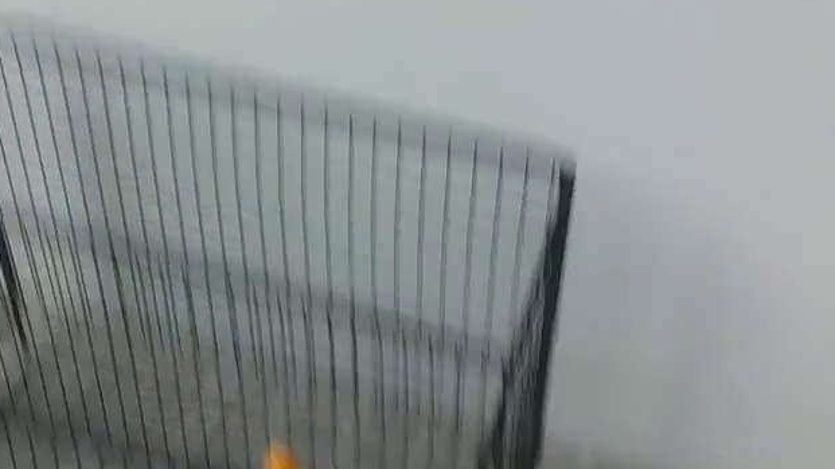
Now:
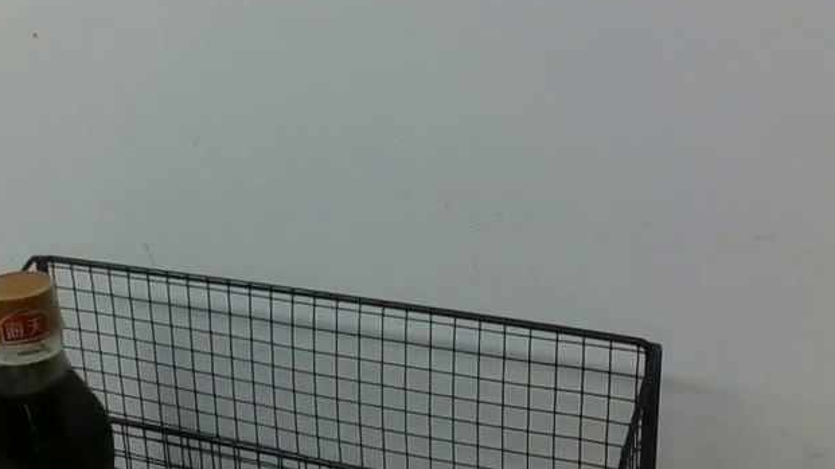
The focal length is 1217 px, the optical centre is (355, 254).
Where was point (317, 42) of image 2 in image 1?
out of view
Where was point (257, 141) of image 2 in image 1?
out of view
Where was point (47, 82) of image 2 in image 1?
out of view
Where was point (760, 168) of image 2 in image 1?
out of view
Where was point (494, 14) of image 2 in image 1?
out of view
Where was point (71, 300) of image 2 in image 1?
out of view
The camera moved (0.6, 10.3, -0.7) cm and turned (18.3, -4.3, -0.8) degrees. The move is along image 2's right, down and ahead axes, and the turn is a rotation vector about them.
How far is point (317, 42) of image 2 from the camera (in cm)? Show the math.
Match in image 1: out of view, so can't triangulate
Depth by eye ~ 64.4 cm
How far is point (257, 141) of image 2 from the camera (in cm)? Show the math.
Match in image 1: out of view, so can't triangulate
Depth by eye ~ 68.3 cm
